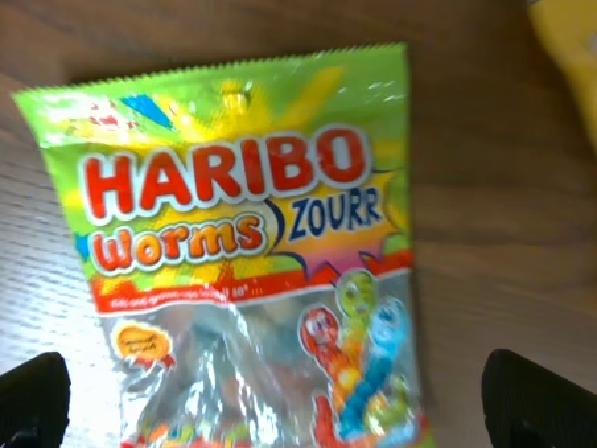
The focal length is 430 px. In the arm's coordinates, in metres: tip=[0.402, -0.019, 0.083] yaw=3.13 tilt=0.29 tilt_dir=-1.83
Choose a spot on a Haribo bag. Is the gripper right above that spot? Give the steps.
Haribo bag: pixel (227, 165)
Spot straight below the gripper: (257, 296)
Error right in the picture ≈ -0.011 m
Error up in the picture ≈ 0.048 m
Picture right, in the arm's axes = (cos(yaw), sin(yaw)) = (cos(3.13), sin(3.13)) = (-1.000, 0.012)
Picture up, in the arm's axes = (-sin(yaw), cos(yaw)) = (-0.012, -1.000)
Move = error right * picture right + error up * picture up = -0.011 * (-1.000, 0.012) + 0.048 * (-0.012, -1.000) = (0.010, -0.048) m
Goal = tip + move = (0.402, -0.019) + (0.010, -0.048) = (0.412, -0.067) m
Distance to move = sqrt(0.010^2 + (-0.048)^2) = 0.049 m
Lined up (within 0.02 m)? 0.049 >= 0.02, so no
